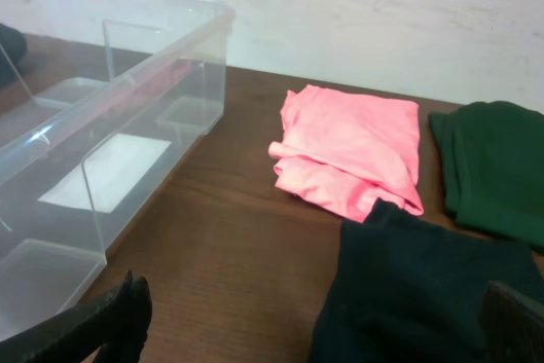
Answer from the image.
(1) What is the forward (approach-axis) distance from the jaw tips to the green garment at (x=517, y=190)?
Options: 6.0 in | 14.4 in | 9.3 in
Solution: 9.3 in
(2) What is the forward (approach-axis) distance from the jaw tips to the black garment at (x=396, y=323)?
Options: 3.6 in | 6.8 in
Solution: 3.6 in
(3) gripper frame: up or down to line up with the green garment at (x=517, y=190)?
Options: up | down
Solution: down
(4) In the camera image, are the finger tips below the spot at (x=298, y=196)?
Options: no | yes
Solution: yes
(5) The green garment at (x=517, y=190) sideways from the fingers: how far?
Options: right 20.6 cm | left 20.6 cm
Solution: right 20.6 cm
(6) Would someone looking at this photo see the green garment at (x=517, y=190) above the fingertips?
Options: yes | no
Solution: yes
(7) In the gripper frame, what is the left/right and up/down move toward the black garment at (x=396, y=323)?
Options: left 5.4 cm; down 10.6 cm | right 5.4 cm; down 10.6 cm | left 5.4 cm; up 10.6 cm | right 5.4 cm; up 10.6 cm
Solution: right 5.4 cm; down 10.6 cm
